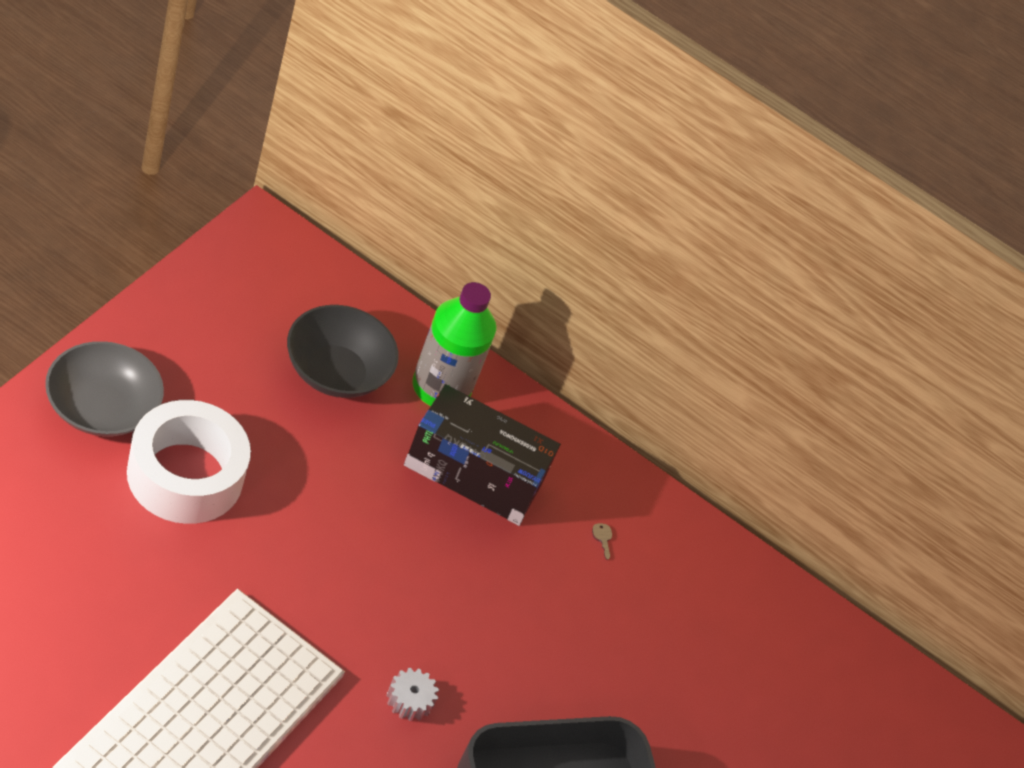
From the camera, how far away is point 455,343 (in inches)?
77.80

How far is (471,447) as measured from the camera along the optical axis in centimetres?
194.5

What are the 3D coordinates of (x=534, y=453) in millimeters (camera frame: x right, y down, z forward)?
(23, 70, 1961)

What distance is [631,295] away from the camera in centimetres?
198.0

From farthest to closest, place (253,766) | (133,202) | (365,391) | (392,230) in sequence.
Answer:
(133,202)
(392,230)
(365,391)
(253,766)

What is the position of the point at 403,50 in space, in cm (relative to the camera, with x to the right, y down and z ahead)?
(-10.9, -33.5, 196.0)

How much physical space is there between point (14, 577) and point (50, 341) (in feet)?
3.62

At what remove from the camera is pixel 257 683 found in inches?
70.18

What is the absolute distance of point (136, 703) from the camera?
5.705ft

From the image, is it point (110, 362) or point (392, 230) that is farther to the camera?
point (392, 230)

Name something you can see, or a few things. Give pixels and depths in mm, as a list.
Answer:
- gear (412, 694): 1814 mm

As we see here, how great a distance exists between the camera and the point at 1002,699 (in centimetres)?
201.7

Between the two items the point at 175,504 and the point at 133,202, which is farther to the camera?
the point at 133,202

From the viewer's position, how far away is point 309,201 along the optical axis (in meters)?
2.18

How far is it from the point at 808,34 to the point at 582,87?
2.02m

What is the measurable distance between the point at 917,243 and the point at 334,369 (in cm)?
63.7

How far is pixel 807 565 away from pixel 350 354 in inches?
20.95

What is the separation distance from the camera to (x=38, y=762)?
169.9cm
